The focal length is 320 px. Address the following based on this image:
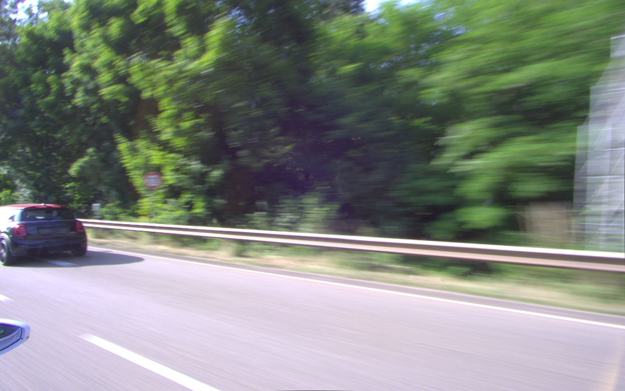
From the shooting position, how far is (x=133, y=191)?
18144mm

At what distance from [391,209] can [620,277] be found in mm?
6875

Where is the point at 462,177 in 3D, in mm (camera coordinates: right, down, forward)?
(4884, -756, 10460)

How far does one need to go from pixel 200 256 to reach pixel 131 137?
11728 millimetres

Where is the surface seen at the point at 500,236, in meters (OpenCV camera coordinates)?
(5.43, 0.98, 9.27)

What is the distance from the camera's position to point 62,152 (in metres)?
21.8

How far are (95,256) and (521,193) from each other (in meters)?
11.3

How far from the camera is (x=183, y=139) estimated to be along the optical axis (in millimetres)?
13441

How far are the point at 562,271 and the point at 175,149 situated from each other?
48.9ft

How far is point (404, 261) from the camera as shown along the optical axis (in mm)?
10827

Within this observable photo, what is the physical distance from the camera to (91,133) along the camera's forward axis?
17.2 meters

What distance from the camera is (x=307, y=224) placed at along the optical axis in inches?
444

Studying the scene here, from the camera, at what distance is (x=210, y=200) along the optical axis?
48.8 ft

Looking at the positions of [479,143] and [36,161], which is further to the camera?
[36,161]

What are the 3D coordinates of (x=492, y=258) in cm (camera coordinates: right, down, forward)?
(321, 98, 570)

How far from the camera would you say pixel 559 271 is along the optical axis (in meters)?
5.44

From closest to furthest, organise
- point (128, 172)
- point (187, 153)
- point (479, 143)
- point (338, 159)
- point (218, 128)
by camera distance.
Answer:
point (479, 143) < point (338, 159) < point (218, 128) < point (187, 153) < point (128, 172)

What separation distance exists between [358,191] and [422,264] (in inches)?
135

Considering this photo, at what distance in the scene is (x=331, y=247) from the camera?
7324mm

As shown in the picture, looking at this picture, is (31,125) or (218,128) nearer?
(218,128)

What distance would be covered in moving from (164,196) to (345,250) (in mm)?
11186

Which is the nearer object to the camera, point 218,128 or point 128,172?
point 218,128

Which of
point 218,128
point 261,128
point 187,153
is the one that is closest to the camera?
point 261,128
